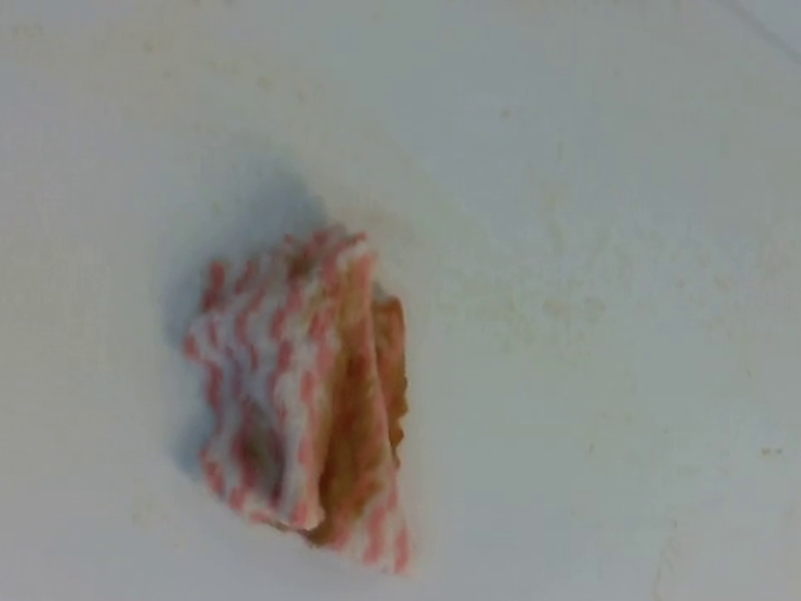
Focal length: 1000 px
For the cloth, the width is 0.070 meters.
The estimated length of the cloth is 0.107 meters.
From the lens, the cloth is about 0.335 meters away.
